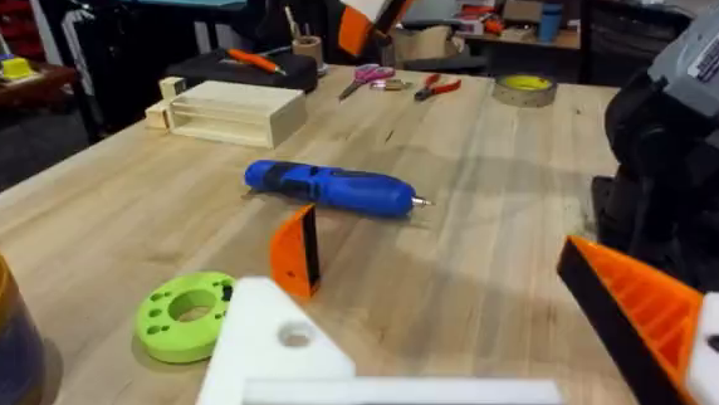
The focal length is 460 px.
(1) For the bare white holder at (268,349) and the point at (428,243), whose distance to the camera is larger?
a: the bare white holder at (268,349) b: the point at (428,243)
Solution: b
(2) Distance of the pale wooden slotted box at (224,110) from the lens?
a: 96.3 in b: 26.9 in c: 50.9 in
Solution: b
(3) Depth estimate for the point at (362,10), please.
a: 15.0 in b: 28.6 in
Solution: a
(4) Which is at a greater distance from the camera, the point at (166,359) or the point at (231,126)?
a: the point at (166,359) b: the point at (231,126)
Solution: b
